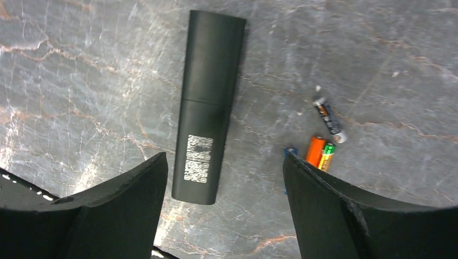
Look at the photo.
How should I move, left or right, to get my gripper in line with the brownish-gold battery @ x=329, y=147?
right
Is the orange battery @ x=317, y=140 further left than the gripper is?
no
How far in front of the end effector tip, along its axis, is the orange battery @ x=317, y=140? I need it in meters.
0.030 m
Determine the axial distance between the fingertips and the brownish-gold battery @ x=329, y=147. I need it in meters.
0.026 m
